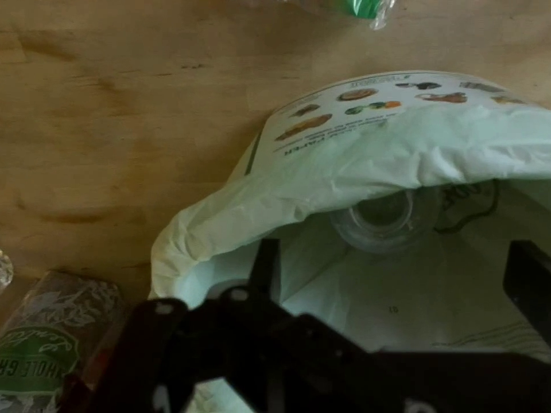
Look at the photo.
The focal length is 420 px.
[request] Determine whether the point at (x=127, y=275) or the point at (x=354, y=197) is closer to the camera. Use a full sentence.
[reply] Checking the point at (x=127, y=275) against the point at (x=354, y=197), the one with less depth is the point at (x=354, y=197).
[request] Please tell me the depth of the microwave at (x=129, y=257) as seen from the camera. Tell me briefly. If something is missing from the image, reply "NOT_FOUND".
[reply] NOT_FOUND
[request] Between the point at (x=20, y=299) and the point at (x=364, y=262), which is nearer the lens? Use a full sentence.
[reply] Between the point at (x=364, y=262) and the point at (x=20, y=299), the one more in the foreground is the point at (x=364, y=262).
[request] Where in the image do you see a pale green liner, and how far from the camera (in cm)? If something is missing from the image, reply "NOT_FOUND".
[reply] (x=447, y=148), 15.4 centimetres
